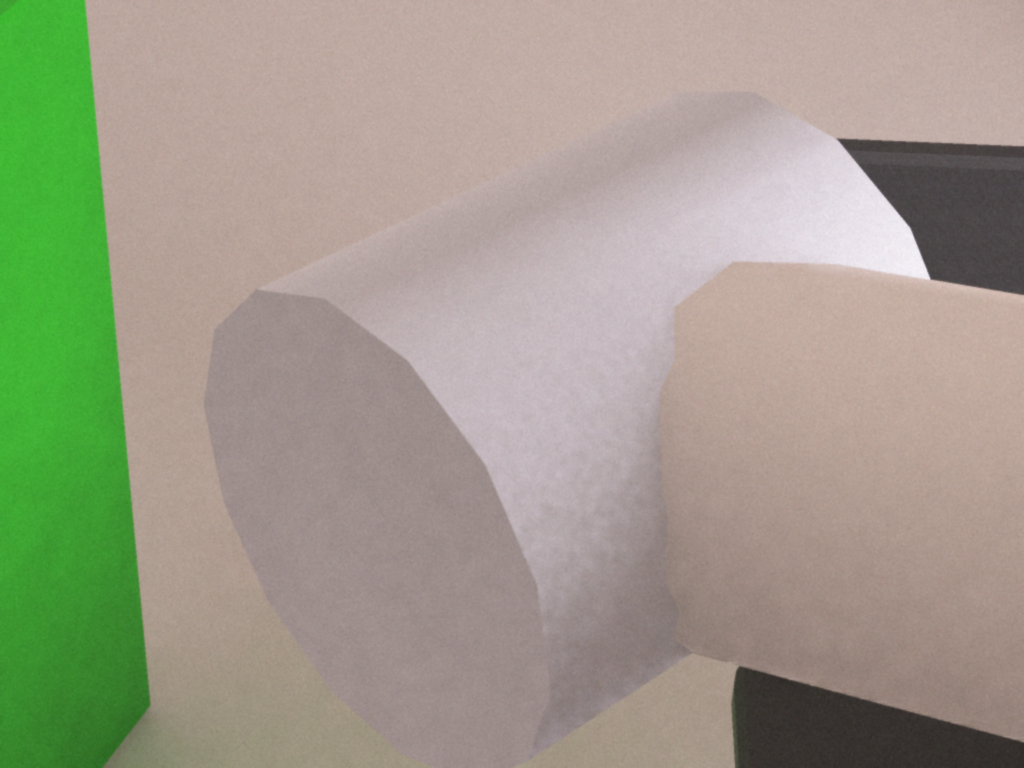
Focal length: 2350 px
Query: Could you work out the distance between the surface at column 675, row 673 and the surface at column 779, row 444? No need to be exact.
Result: 177 cm
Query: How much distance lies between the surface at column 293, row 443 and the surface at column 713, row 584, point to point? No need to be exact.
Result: 9 cm
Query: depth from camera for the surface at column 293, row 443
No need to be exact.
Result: 46 cm
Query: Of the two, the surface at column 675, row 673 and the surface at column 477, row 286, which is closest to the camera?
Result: the surface at column 477, row 286
